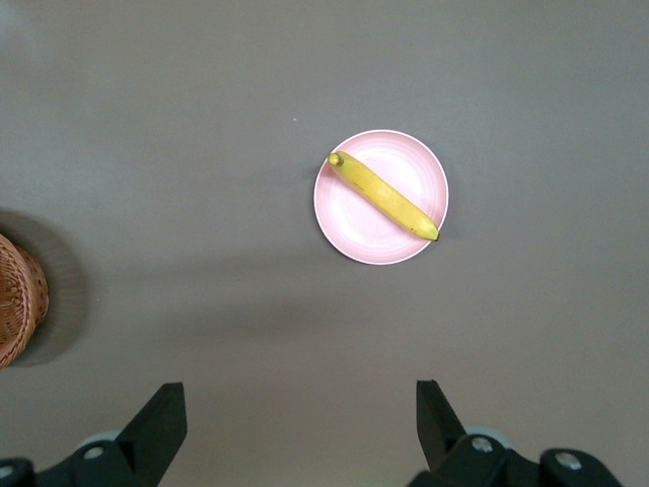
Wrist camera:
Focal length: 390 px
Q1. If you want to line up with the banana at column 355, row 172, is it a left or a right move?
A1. right

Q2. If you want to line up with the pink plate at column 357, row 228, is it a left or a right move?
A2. right

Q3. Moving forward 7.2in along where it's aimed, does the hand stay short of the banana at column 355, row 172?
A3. yep

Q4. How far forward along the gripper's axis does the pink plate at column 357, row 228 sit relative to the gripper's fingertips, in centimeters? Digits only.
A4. 44.4

